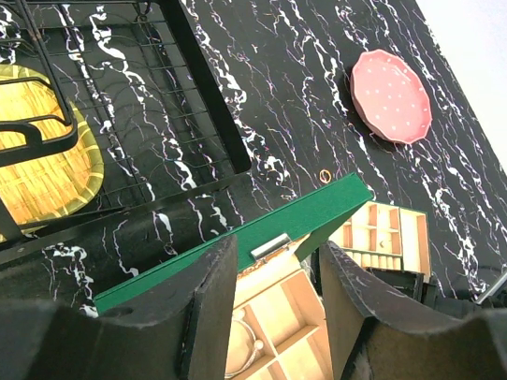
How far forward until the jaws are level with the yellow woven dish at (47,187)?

16.5 centimetres

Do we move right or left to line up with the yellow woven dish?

left

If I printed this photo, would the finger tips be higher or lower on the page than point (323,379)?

higher

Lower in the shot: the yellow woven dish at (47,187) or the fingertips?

the fingertips

